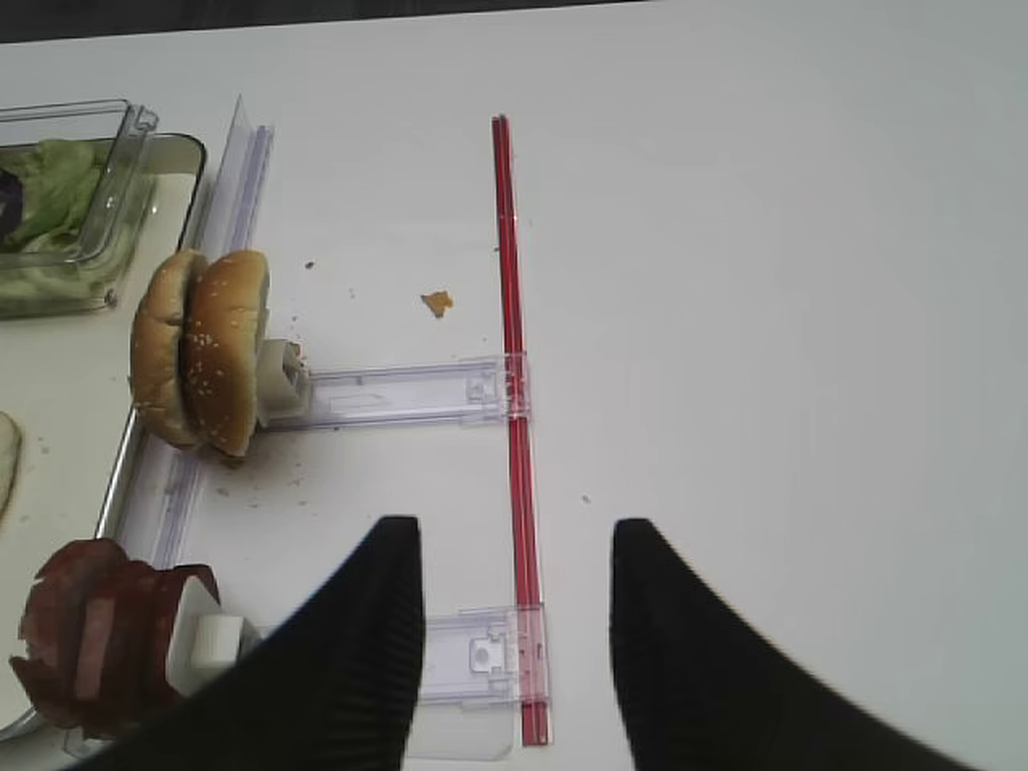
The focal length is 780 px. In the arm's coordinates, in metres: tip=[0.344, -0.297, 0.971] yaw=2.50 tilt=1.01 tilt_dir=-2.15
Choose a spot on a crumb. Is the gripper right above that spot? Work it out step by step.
Crumb: at (436, 301)
Going straight down, the gripper lands at: (564, 766)
Gap right in the image ≈ -0.065 m
Gap up in the image ≈ 0.232 m
Image right, in the arm's axes = (cos(yaw), sin(yaw)) = (cos(2.50), sin(2.50)) = (-0.801, 0.598)
Image up, in the arm's axes = (-sin(yaw), cos(yaw)) = (-0.598, -0.801)
Move = gap right · image right + gap up · image up = -0.065 · (-0.801, 0.598) + 0.232 · (-0.598, -0.801) = (-0.087, -0.225) m
New position = tip + move = (0.344, -0.297) + (-0.087, -0.225) = (0.257, -0.522) m
Distance to move = √((-0.087)² + (-0.225)²) = 0.241 m
Lined up (within 0.02 m)? 0.241 ≥ 0.02, so no
